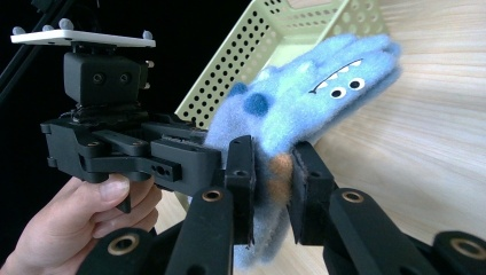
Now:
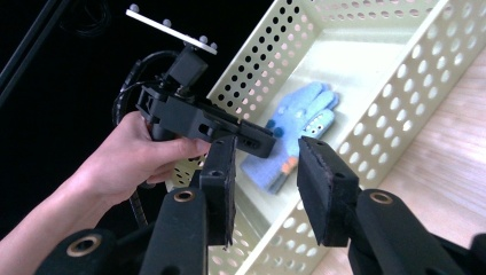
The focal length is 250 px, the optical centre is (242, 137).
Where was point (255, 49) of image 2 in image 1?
[228, 52]
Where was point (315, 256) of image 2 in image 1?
hidden
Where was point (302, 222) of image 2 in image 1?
hidden
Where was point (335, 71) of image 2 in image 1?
hidden
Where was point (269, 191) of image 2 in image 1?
hidden
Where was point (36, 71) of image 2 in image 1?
[28, 81]
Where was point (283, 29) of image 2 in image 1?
[251, 35]
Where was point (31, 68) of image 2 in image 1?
[24, 78]
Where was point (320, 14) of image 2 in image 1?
[280, 24]
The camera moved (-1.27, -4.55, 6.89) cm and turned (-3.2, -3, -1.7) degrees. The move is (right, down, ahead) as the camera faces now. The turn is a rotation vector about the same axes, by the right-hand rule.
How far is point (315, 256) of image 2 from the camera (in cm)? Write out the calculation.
Match in image 1: hidden, so can't triangulate
Estimated depth ≈ 19.4 cm
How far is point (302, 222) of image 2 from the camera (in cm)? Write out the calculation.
Match in image 1: hidden, so can't triangulate
Estimated depth ≈ 16.8 cm
